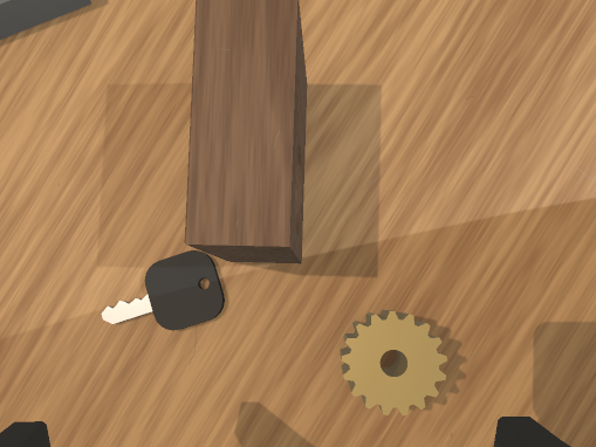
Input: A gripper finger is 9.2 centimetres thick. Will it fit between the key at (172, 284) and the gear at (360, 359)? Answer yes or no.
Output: No
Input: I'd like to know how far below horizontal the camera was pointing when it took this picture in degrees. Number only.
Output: 80
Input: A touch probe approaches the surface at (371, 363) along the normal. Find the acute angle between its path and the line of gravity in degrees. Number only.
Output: 0
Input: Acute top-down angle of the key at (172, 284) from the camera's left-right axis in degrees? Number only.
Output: 18
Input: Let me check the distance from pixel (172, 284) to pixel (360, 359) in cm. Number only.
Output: 6.9
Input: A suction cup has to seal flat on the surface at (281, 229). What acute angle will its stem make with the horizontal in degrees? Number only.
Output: 90
